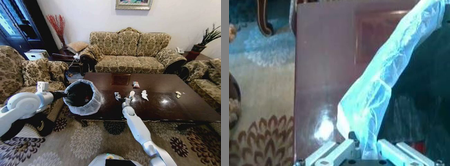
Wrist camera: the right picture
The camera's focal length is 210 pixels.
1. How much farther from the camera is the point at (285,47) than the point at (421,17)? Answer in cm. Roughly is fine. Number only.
133
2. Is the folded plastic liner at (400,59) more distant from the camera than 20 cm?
No.
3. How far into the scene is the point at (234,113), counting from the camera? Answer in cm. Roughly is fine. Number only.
104
